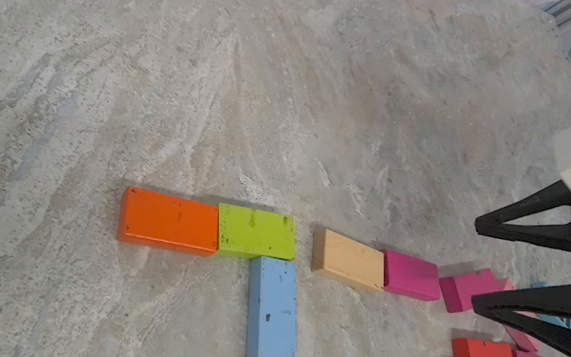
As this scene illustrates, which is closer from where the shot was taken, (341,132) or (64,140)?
(64,140)

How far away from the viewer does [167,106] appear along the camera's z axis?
292 millimetres

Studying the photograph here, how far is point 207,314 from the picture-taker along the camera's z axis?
0.26 m

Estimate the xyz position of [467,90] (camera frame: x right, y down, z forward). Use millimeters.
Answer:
(209, -97, 544)

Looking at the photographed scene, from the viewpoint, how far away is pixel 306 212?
33.7 centimetres

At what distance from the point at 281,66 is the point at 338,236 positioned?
144 mm

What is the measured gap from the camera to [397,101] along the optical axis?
0.45 metres

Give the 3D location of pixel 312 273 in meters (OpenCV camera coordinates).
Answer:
(0.017, 0.066, 0.322)

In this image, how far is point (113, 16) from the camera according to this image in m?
0.29

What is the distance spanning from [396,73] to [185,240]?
308mm

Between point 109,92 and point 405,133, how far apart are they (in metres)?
0.29

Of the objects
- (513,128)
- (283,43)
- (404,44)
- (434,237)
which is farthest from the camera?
(513,128)

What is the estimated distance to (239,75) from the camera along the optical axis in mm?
339

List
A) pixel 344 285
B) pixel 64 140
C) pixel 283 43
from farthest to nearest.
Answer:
pixel 283 43 > pixel 344 285 > pixel 64 140

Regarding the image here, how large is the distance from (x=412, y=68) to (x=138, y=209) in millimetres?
353

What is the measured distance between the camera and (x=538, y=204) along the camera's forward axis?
0.33 m

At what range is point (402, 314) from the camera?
1.190 feet

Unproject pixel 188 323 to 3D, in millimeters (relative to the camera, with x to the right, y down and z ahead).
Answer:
(-60, 82, 254)

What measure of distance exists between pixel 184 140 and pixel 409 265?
0.672 ft

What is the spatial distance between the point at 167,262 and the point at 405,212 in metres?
0.23

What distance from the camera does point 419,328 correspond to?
368 mm

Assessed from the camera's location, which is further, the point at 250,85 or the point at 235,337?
the point at 250,85

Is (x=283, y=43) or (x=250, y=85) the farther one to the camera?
(x=283, y=43)
